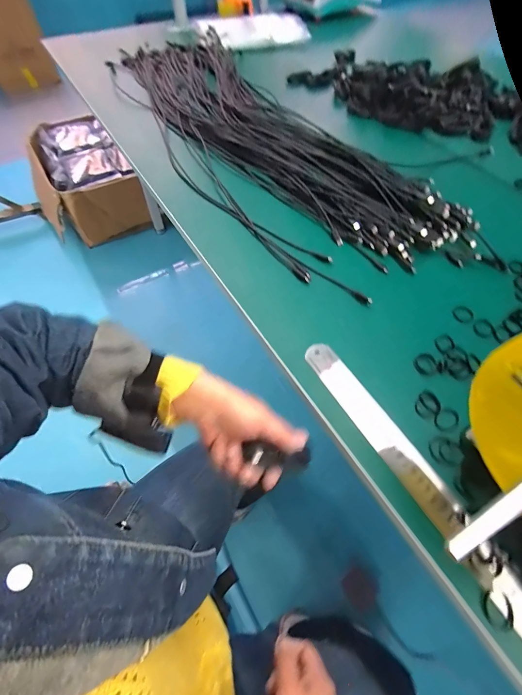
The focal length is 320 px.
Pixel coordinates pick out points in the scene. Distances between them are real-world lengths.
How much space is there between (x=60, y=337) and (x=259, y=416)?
19.8cm

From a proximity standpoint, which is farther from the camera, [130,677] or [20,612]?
[130,677]

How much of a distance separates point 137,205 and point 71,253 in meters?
0.49

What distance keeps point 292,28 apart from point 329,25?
0.800ft

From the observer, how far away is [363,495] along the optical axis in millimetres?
1026

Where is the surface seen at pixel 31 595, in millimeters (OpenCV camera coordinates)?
(-90, 97, 125)

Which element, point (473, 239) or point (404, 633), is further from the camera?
point (404, 633)

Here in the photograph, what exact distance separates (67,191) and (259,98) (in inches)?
41.94

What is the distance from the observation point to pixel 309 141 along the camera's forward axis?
65.8 cm

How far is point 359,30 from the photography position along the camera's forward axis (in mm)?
1302

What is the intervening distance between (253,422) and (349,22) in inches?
68.39

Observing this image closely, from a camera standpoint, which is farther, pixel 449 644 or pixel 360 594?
pixel 360 594

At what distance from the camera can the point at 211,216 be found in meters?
1.10

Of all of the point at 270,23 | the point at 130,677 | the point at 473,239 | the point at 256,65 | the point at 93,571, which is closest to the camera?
the point at 93,571

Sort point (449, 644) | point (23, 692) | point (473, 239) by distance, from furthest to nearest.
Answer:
point (449, 644)
point (473, 239)
point (23, 692)

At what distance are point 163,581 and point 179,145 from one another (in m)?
0.81

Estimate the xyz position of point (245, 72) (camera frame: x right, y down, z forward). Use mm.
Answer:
(-49, -873, 1013)

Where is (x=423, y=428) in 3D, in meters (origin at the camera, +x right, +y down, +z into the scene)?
(0.187, 0.094, 0.367)

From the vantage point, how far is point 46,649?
0.12 m

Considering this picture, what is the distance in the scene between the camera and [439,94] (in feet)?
2.57

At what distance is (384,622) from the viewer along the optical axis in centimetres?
85.6

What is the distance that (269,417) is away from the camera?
322 millimetres

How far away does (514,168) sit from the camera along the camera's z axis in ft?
2.20
